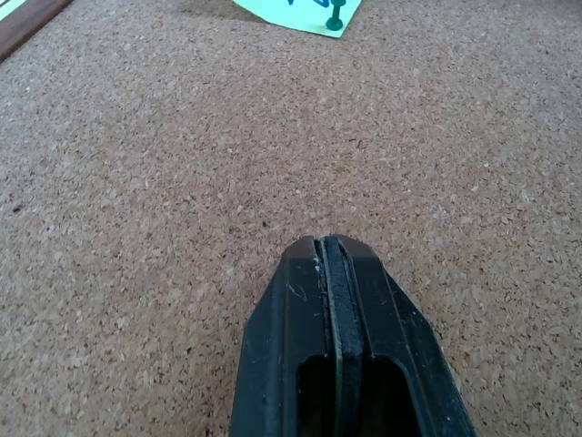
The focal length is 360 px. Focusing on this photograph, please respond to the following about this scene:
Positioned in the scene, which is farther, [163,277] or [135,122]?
[135,122]

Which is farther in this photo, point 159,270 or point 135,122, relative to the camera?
point 135,122

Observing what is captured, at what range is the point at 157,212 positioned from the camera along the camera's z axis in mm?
120

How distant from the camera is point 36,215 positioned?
0.12 meters

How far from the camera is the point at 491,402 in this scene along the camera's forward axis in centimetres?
9.2

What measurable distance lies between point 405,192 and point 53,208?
121 millimetres

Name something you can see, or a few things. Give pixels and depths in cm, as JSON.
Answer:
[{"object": "green pin", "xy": [336, 16], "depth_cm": 16.9}]

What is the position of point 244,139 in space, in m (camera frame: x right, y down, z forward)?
(-0.018, -0.031, 0.137)

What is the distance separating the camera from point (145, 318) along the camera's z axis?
0.334 feet

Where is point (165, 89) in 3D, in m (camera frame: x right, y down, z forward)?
(-0.054, -0.056, 0.151)

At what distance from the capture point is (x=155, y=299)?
10.5 centimetres

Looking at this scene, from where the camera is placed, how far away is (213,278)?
0.11 metres

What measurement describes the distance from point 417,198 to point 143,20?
16.1 centimetres

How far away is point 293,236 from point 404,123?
68 millimetres

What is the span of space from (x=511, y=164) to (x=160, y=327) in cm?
13.4

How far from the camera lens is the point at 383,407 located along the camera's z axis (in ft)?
0.20

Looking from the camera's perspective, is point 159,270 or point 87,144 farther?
point 87,144

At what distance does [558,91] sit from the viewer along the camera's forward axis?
0.505 ft
